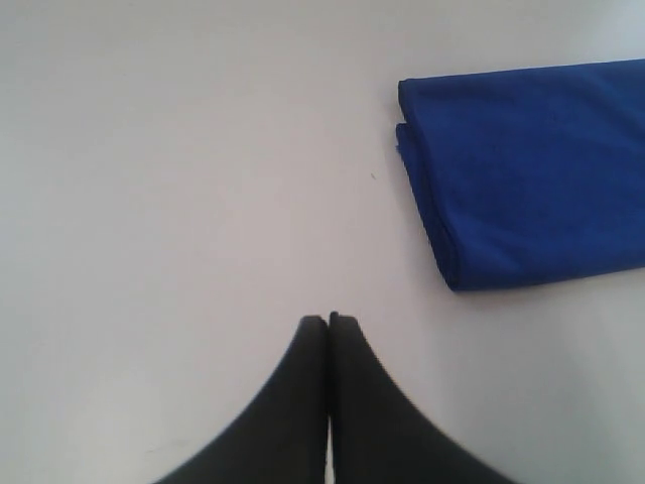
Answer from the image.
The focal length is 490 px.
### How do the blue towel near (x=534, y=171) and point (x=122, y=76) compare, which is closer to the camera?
The blue towel near (x=534, y=171)

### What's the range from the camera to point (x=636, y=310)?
347 mm

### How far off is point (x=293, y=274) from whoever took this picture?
355 mm

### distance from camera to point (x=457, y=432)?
304 mm

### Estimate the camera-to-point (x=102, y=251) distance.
360 mm

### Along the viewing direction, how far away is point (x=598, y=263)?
347 mm

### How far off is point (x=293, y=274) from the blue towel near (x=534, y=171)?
206 mm

